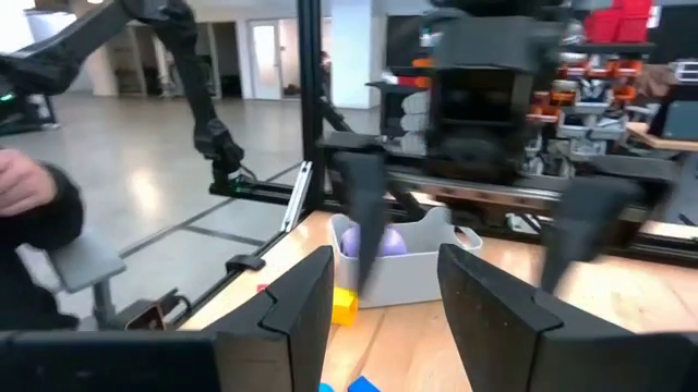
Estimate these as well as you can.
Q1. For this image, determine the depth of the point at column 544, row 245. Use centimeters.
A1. Estimated at 16.4 centimeters.

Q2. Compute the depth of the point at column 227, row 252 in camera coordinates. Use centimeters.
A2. It's 215.5 centimeters away.

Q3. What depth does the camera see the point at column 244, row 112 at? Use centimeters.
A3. Approximately 515.3 centimeters.

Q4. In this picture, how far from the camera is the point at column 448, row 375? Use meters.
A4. It's roughly 0.366 meters from the lens.

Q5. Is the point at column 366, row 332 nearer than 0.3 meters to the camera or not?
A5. no

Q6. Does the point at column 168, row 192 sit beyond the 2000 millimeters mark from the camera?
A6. yes

